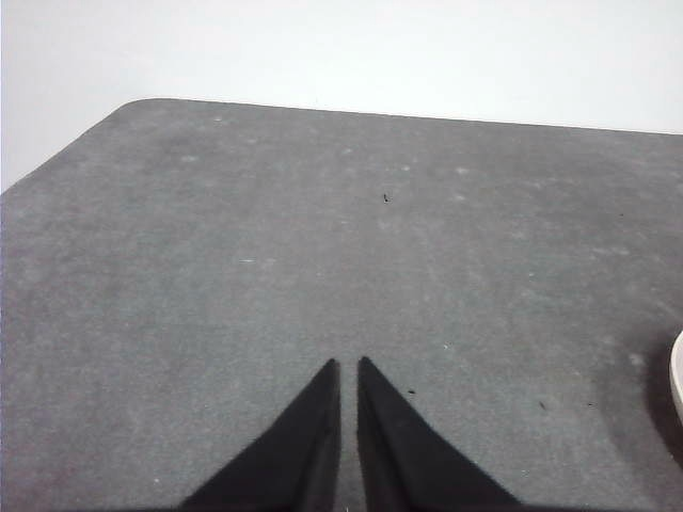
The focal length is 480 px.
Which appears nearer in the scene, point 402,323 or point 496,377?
point 496,377

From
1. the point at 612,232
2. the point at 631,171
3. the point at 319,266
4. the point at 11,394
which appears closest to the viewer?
the point at 11,394

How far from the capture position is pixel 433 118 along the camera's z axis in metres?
0.70

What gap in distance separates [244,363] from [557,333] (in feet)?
0.67

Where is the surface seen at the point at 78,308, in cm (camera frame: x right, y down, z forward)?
(-17.2, 3.3, 30.9)

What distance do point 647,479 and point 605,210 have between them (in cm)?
31.4

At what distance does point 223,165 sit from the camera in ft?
1.68

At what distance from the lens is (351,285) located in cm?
35.1

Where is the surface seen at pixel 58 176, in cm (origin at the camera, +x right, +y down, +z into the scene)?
(-27.5, -7.6, 46.0)

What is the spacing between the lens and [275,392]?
0.869ft

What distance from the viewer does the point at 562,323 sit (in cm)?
33.4

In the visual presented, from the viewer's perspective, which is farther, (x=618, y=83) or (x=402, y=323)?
(x=618, y=83)

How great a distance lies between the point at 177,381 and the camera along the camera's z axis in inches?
10.45

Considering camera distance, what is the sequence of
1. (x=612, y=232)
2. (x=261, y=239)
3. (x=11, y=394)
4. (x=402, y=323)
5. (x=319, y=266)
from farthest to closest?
(x=612, y=232) > (x=261, y=239) > (x=319, y=266) > (x=402, y=323) > (x=11, y=394)

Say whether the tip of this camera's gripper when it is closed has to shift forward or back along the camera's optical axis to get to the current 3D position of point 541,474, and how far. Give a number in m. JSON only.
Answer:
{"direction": "forward", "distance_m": 0.112}

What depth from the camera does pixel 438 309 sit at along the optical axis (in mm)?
336

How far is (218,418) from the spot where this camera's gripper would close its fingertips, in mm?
151

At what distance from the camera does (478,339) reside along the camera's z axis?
0.31 meters

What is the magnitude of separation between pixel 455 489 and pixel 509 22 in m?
0.68

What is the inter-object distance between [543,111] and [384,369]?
0.56 m

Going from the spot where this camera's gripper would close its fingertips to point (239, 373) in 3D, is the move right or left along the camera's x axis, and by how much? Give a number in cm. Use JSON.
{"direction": "left", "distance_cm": 6.3}

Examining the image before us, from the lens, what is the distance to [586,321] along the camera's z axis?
1.105 ft

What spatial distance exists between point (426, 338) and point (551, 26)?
524 mm

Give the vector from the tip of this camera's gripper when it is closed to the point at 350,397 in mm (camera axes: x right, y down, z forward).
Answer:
(0, 47, 142)

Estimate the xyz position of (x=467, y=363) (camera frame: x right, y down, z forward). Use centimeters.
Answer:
(7.2, 6.5, 29.5)

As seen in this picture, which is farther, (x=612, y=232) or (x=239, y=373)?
(x=612, y=232)

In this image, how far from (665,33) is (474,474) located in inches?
30.03
